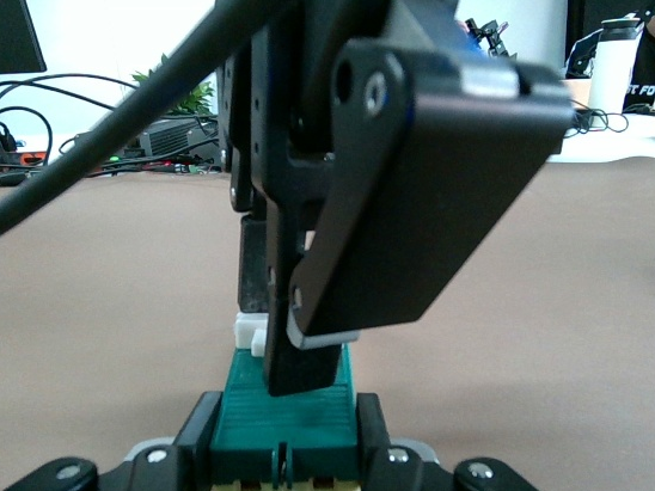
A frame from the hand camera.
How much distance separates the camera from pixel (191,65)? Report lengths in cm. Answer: 9 cm from the camera.
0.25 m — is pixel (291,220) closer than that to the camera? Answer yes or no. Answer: yes
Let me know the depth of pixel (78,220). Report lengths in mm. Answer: Maybe 459 mm.
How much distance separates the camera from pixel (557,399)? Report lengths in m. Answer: Approximately 0.19 m.
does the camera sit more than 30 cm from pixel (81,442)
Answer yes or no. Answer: no
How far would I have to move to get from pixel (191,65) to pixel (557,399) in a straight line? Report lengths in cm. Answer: It's about 18 cm.
